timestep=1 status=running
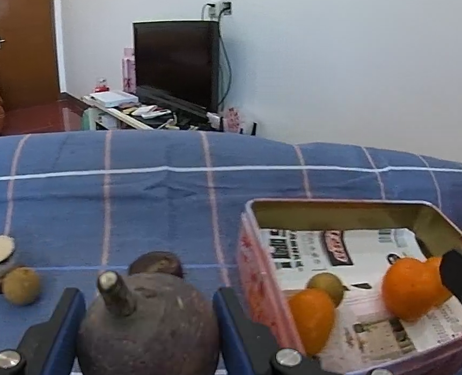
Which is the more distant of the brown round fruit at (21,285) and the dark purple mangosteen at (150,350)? the brown round fruit
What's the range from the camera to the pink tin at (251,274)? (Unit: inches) 8.2 in
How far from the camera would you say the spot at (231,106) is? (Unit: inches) 64.2 in
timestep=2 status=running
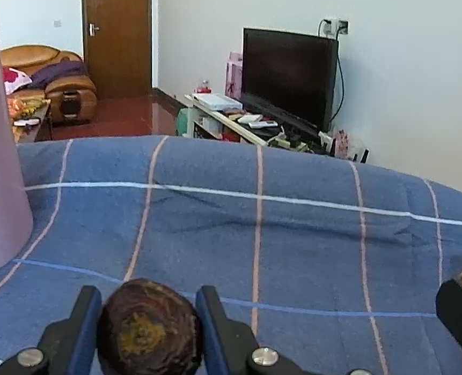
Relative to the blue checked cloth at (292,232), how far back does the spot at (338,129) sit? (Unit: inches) 52.2 in
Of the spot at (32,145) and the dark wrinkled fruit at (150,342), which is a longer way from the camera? the spot at (32,145)
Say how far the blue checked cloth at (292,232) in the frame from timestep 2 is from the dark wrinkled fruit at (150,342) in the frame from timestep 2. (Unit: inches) 7.1 in
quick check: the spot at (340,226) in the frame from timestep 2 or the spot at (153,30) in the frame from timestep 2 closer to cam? the spot at (340,226) in the frame from timestep 2
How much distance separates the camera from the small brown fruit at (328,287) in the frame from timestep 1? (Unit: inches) 7.9 in
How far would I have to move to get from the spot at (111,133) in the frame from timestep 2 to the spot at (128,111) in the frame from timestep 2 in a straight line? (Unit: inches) 30.0 in
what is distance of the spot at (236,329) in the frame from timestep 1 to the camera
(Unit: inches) 3.6 in
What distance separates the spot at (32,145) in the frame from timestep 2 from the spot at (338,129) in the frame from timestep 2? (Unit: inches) 59.5 in
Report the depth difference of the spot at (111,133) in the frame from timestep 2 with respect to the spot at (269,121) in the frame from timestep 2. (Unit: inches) 38.5 in
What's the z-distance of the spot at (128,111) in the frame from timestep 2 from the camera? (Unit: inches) 135.0 in
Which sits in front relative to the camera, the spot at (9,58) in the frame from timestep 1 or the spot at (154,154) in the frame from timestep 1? the spot at (154,154) in the frame from timestep 1
